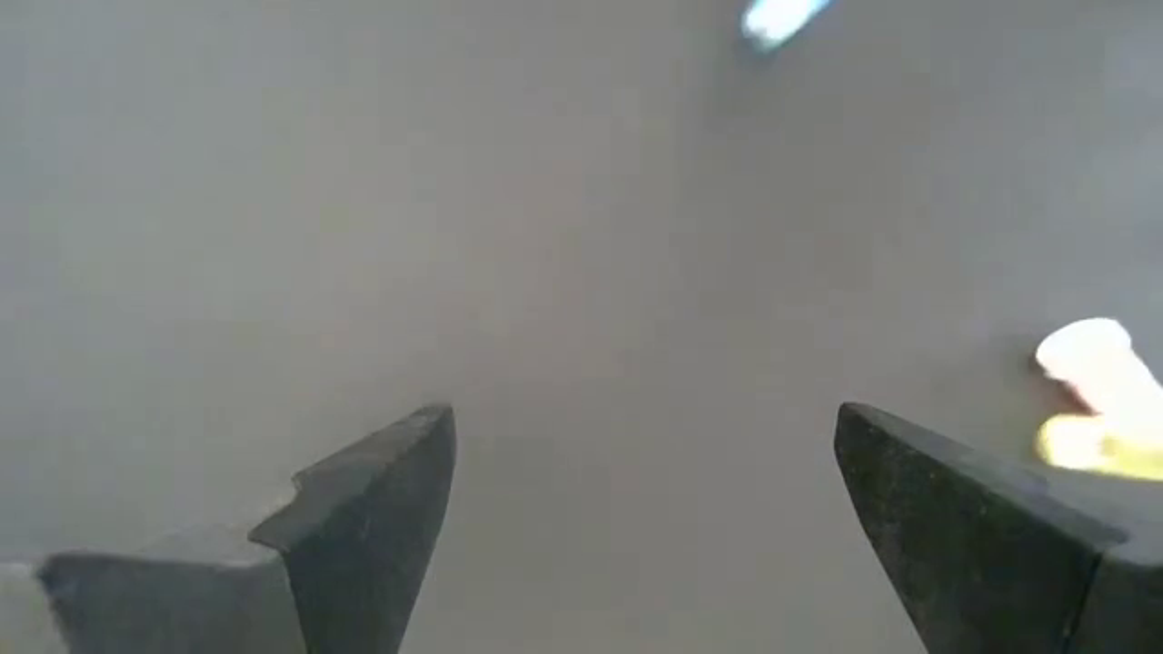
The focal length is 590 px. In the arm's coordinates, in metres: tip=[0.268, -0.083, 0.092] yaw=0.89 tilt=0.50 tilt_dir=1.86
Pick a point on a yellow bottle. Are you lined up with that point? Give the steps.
Yellow bottle: pixel (1105, 444)
Going straight down, the gripper lands at: (529, 404)
Error right in the image: about 0.233 m
Error up in the image: about -0.021 m
Image right, in the arm's axes = (cos(yaw), sin(yaw)) = (cos(0.89), sin(0.89)) = (0.629, 0.777)
Image up, in the arm's axes = (-sin(yaw), cos(yaw)) = (-0.777, 0.629)
Move = error right * image right + error up * image up = 0.233 * (0.629, 0.777) + (-0.021) * (-0.777, 0.629) = (0.163, 0.168) m
New position = tip + move = (0.268, -0.083) + (0.163, 0.168) = (0.431, 0.085) m
Length of the move = sqrt(0.163^2 + 0.168^2) = 0.234 m
Lined up (within 0.02 m)? 0.234 >= 0.02, so no
